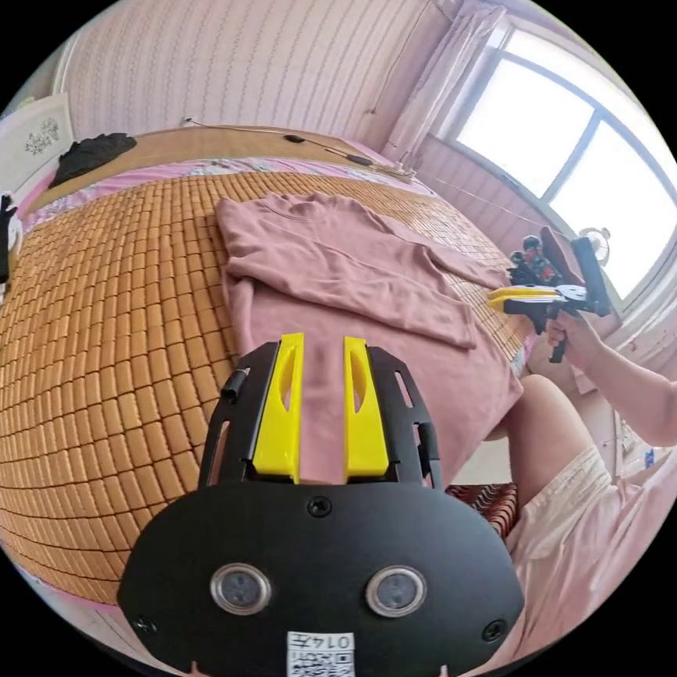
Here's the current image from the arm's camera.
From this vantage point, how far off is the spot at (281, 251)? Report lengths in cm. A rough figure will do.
Roughly 38 cm.
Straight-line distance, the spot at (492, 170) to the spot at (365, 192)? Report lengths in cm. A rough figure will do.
That's roughly 160 cm.
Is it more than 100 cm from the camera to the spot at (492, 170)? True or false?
True
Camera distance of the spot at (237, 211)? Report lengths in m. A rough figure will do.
About 0.38 m.
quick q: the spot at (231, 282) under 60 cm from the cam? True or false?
True
